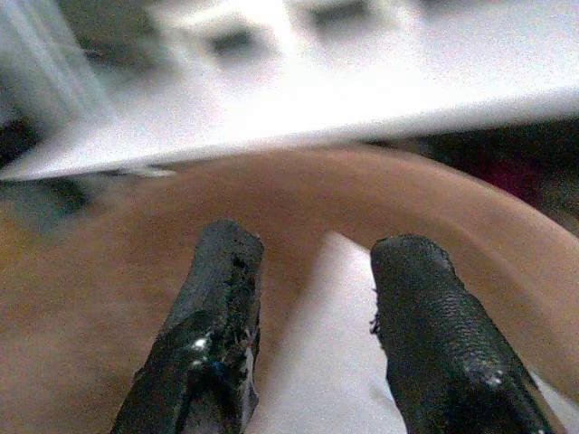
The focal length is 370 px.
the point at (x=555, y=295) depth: 11.7 inches.
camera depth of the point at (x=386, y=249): 3.5 inches.
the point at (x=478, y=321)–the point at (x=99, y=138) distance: 42.3 inches.
